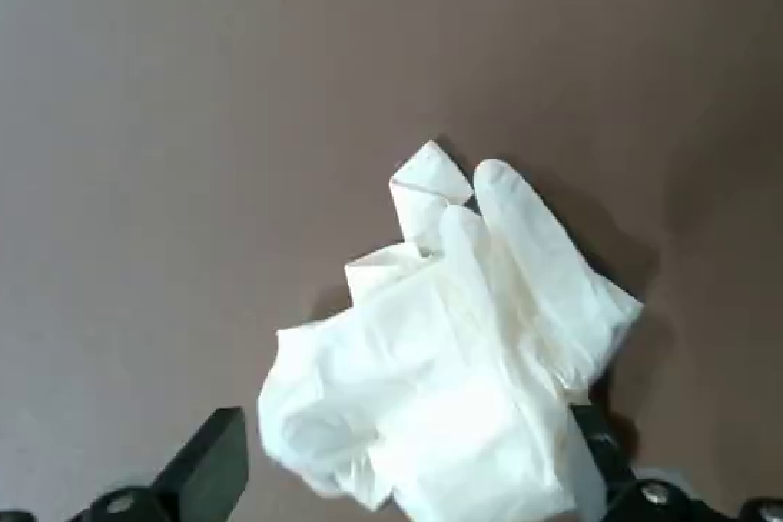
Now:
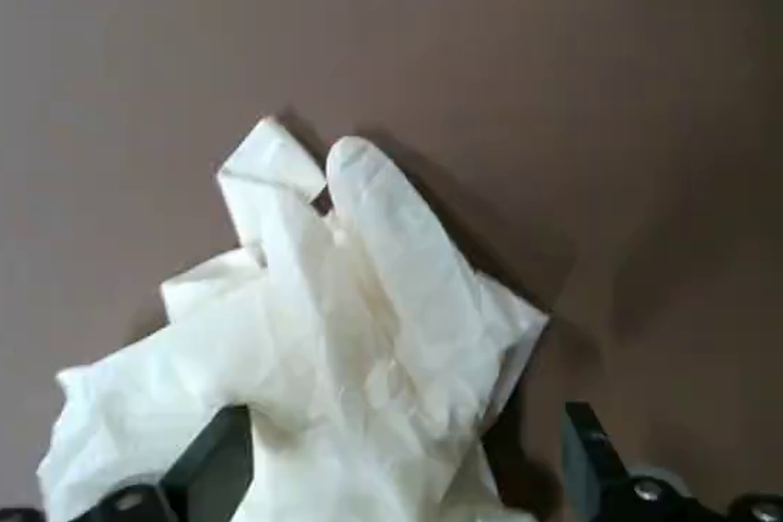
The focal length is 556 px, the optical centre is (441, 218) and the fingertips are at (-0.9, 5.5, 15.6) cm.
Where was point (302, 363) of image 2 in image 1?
[467, 331]
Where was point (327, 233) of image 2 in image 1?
[488, 235]
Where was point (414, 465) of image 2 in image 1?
[553, 408]
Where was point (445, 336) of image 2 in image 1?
[571, 315]
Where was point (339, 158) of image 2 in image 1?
[486, 175]
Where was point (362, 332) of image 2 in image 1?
[515, 309]
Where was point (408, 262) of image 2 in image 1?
[543, 258]
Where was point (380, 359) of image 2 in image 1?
[528, 329]
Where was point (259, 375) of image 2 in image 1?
[438, 339]
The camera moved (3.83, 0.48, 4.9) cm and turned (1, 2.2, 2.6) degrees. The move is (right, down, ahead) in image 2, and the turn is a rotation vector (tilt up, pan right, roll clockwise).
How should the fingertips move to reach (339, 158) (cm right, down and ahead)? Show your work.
Same point in image 1: (486, 175)
Lens distortion: small
Without the rotation = (486, 175) rotated by (-1, -2.2, -2.6) degrees = (463, 183)
Shift in x = 463 - 339 = 124 px
Pixels from centre = 463 - 441 = 22 px
Depth = (focal length · move right - pixels from centre · move ahead) / shift = (556 · 3.83 - 22 · 4.9) / 124 = (2129.48 - 107.8) / 124 = 2021.68 / 124 = 16.3 cm
Right of the camera = (x - centre x) · depth / focal length = (339 - 441) · 16.3 / 556 = -3.0 cm
Down from the camera = (y - centre y) · depth / focal length = (158 - 218) · 16.3 / 556 = -1.8 cm
From the fingertips = (right, down, depth) - fingertips = (-3.0, -1.8, 16.3) - (-0.9, 5.5, 15.6) = (-2.1, -7.3, 0.7) cm
Between the fingers? no
